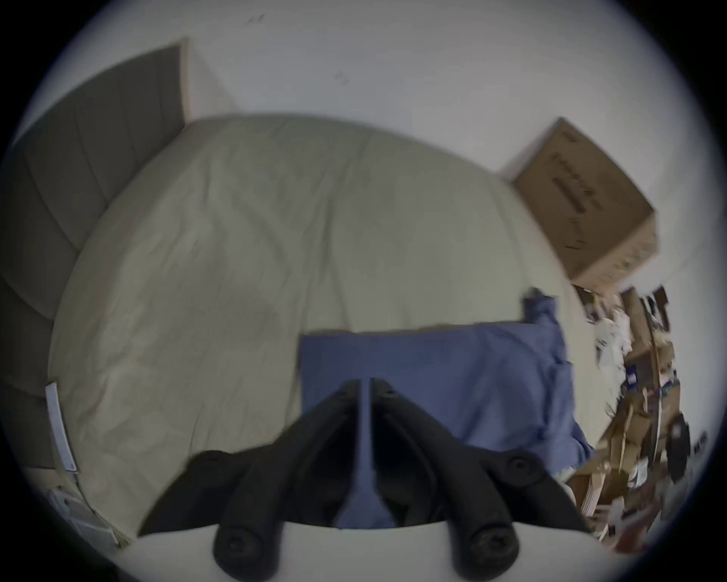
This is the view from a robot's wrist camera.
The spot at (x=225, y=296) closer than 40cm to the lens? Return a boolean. true
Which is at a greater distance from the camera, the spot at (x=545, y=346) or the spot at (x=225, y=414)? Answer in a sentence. The spot at (x=545, y=346) is further.
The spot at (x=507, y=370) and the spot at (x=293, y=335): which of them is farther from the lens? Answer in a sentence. The spot at (x=507, y=370) is further away.
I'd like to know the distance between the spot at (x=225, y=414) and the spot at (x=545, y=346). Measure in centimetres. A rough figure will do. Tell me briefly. Approximately 57cm.
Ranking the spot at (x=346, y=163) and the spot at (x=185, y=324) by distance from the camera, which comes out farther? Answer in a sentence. The spot at (x=346, y=163) lies farther out.
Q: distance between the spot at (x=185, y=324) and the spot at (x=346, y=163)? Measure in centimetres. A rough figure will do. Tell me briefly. Somewhere around 44cm.
